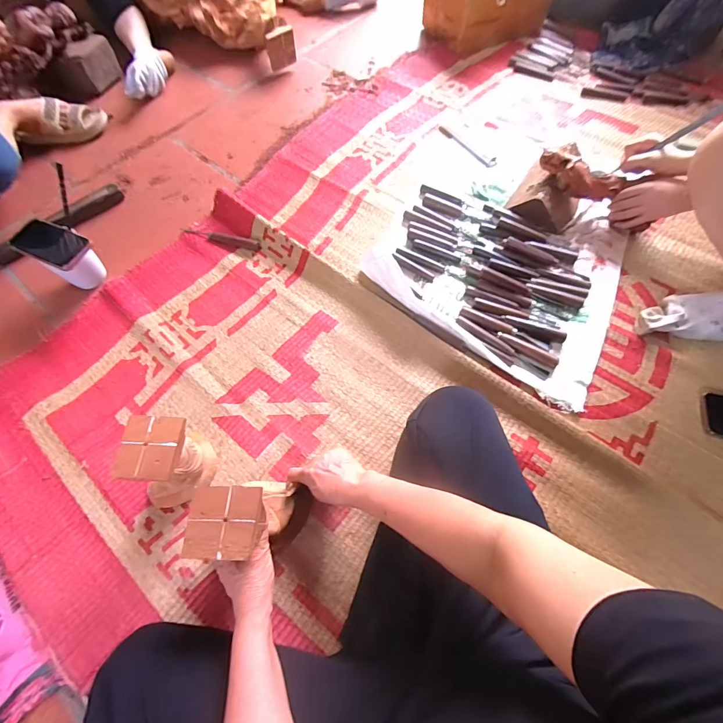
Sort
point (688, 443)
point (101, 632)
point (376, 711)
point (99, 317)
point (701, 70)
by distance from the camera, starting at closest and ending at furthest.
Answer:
point (376, 711), point (101, 632), point (688, 443), point (99, 317), point (701, 70)

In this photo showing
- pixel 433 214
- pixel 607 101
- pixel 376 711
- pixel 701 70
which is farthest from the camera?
pixel 701 70

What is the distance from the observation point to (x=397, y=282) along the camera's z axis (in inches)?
26.86

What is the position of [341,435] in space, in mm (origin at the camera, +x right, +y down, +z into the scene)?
(-34, 125, 626)

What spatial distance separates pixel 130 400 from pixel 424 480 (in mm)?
527

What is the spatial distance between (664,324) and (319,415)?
0.636 m

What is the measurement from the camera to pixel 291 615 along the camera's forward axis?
0.509m

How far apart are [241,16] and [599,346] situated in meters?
1.264

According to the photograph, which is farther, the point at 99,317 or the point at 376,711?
the point at 99,317

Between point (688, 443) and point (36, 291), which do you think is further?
point (36, 291)

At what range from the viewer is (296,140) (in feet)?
3.089

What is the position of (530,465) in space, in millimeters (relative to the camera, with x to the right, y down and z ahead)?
(270, 166, 588)

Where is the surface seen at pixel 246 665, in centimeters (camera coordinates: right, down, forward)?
(-11.3, 29.8, 36.2)

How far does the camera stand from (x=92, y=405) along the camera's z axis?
0.649 metres

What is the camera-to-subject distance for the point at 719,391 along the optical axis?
64.0cm

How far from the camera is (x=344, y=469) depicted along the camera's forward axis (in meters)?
0.513

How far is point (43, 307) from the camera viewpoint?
746mm

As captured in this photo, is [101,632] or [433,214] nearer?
[101,632]

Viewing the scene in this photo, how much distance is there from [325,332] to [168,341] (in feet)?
0.977

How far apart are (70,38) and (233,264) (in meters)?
0.816

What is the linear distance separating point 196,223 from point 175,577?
2.258 ft

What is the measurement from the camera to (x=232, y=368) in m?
0.680

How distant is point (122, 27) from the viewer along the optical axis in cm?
103.8
